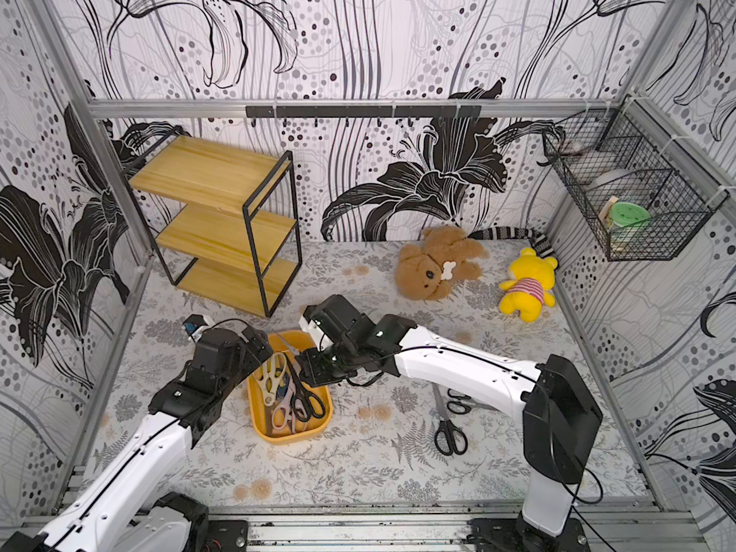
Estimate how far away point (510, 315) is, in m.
1.070
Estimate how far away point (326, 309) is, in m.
0.650
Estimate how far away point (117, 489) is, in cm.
46.5
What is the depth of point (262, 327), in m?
1.064
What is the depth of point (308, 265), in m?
1.186
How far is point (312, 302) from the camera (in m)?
1.104
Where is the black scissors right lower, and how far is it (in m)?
(449, 438), 0.873 m
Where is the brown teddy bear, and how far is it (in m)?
(427, 271), 1.033 m
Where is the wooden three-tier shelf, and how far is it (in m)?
(215, 212), 0.813 m
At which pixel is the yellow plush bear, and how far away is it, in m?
(533, 277), 1.051 m
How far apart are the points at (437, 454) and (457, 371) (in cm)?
40.4
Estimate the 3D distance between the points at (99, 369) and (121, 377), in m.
0.107
